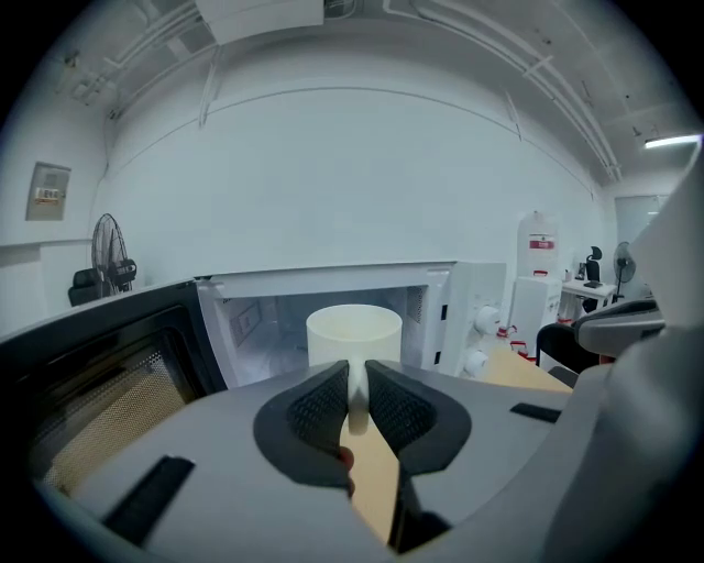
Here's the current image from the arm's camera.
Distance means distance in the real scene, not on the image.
Input: What's the distance between point [472, 234] and point [400, 308]? Reply in plain English.
Output: Looks like 176 mm.
Input: Depth of point [388, 223] from the viewer? Reply in plain English.
Output: That's 185 mm.
Input: When you look at this photo, can you tell me which of the two, point [472, 234] or point [270, 200], is positioned farther away from the camera that took it? Reply in plain English.
Output: Point [472, 234], it's more distant.
